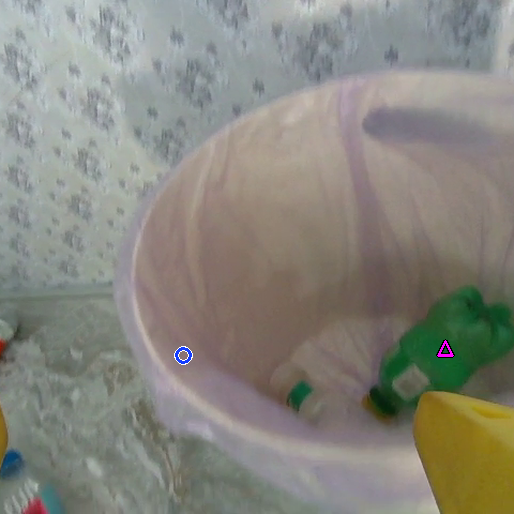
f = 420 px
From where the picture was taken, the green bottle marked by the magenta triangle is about 33.6 cm away.
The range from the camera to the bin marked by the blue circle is 22.3 cm.
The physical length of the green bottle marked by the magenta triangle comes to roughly 15.5 cm.
